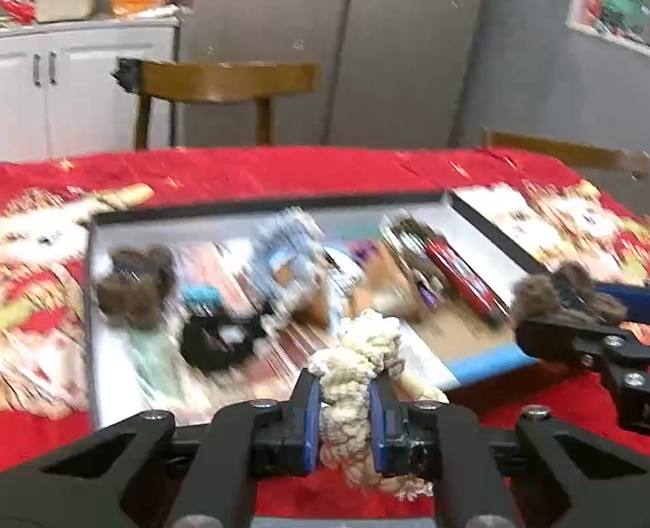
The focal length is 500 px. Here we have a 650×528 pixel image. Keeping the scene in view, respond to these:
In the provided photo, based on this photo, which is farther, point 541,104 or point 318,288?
point 541,104

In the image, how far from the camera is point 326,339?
31.0 centimetres

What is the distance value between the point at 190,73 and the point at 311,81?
0.895ft

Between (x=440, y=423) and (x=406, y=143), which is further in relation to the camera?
(x=406, y=143)

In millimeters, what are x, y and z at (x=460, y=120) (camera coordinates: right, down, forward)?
(484, -517, 1682)

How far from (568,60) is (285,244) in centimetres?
130.0

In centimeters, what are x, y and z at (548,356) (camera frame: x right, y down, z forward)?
(9.6, 4.0, 19.6)

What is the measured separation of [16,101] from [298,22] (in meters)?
0.994

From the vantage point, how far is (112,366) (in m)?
0.258

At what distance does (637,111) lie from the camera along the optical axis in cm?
103.9

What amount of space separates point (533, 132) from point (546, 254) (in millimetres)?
1099

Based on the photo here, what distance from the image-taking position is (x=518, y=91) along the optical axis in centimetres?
141.4

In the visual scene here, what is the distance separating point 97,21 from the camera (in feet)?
4.508

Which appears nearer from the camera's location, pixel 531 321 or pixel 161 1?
pixel 531 321

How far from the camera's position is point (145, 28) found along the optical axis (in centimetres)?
144.1

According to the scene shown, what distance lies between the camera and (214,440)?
8.6cm

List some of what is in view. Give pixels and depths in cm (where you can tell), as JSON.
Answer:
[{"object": "black clip", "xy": [213, 343], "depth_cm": 26.5}, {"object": "wooden chair", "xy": [227, 88], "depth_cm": 102.0}, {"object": "cream fluffy scrunchie", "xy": [356, 371], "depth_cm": 14.4}, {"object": "shallow black-rimmed box", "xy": [273, 210]}, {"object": "brown clip", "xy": [568, 293], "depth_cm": 21.1}]

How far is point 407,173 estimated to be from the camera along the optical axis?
58.6cm
